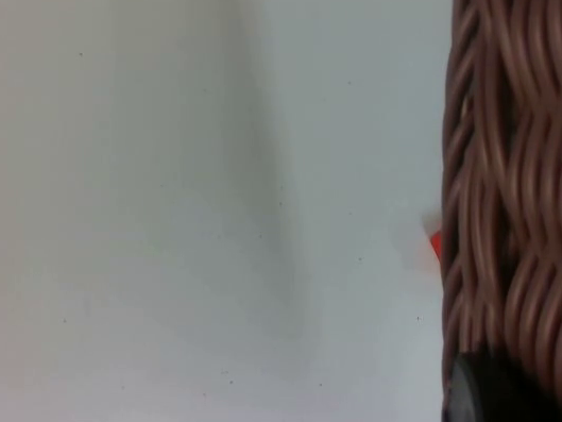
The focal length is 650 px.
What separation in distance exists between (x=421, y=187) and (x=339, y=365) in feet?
0.428

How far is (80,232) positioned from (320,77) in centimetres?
17.5

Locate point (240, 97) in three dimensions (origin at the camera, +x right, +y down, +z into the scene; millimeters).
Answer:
(-23, -65, 372)

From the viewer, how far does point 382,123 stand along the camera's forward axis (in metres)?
0.423

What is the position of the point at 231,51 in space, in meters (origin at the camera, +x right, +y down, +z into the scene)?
(-0.028, -0.091, 0.373)

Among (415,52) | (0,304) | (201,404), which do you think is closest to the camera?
(0,304)

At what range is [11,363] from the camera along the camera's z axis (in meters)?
0.298

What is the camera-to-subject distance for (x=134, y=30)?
0.344 metres

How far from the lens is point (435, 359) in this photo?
424 mm

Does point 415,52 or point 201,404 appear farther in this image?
point 415,52

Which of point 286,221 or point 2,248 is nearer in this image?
point 2,248

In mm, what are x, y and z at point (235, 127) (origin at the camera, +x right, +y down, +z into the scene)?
(-26, -48, 368)

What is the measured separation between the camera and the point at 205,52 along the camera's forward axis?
0.364 metres

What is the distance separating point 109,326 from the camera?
0.322 meters

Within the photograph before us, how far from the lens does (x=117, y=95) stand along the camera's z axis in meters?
0.336

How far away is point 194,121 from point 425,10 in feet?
0.641

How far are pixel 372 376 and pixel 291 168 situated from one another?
0.136 m

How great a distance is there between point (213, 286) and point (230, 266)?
15 millimetres

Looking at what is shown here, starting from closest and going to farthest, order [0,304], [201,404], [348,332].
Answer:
[0,304]
[201,404]
[348,332]

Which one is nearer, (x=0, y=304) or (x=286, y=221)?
(x=0, y=304)

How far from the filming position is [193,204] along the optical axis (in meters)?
0.351

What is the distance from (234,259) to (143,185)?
64mm

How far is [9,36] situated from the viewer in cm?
31.3
